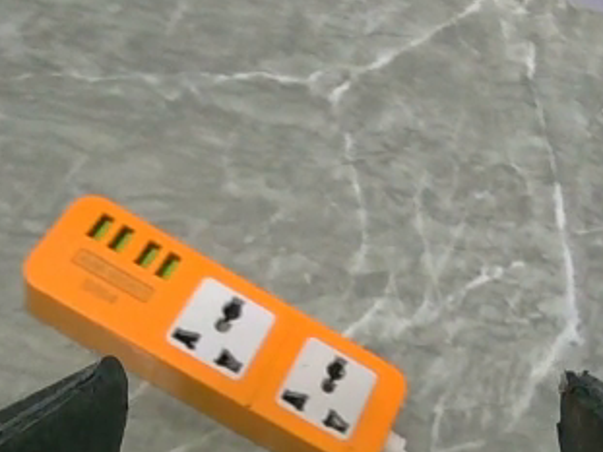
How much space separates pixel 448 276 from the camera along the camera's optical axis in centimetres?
39.0

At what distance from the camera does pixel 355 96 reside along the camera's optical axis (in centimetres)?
43.3

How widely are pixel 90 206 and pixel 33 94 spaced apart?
0.087m

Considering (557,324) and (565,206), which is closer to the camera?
(557,324)

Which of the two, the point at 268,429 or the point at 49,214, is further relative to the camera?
the point at 49,214

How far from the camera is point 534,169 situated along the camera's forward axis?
445mm

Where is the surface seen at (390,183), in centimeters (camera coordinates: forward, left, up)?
(40.9, -4.8, 2.3)

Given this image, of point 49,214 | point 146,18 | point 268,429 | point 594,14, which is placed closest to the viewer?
point 268,429

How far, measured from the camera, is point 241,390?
0.299m

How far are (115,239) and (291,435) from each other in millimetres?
107

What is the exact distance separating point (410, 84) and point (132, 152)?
16.9cm

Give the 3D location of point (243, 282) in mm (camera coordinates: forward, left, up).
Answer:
(322, 24, -24)

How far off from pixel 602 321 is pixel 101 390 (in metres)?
0.333

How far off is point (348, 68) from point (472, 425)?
8.37 inches

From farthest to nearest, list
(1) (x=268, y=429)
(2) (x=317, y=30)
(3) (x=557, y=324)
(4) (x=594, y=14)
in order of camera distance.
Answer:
1. (4) (x=594, y=14)
2. (2) (x=317, y=30)
3. (3) (x=557, y=324)
4. (1) (x=268, y=429)

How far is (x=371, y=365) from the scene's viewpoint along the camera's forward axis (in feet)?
1.045

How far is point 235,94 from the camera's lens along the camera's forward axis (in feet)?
1.347

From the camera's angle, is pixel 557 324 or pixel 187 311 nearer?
pixel 187 311

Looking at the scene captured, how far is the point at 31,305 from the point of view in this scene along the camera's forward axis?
12.40 inches

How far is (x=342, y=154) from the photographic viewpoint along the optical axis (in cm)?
41.0

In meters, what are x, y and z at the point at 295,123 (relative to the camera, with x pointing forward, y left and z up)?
(0.412, 0.002, 0.054)

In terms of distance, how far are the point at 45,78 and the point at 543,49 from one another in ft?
1.015

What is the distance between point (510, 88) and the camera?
0.473 meters
